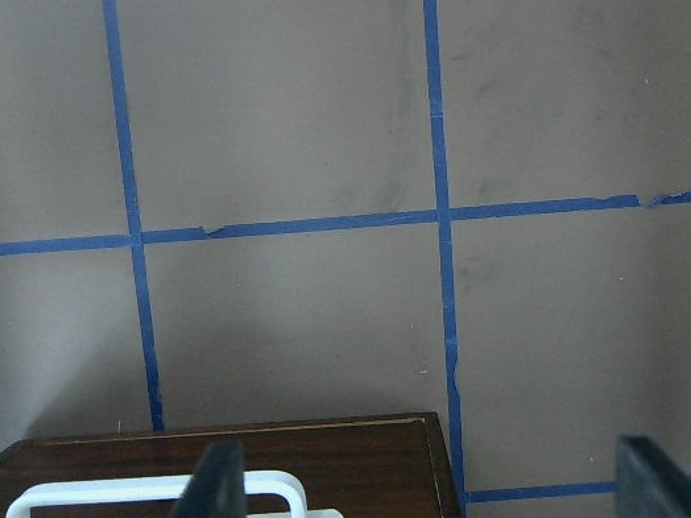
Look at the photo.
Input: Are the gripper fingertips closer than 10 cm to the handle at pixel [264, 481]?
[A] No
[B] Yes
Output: [A] No
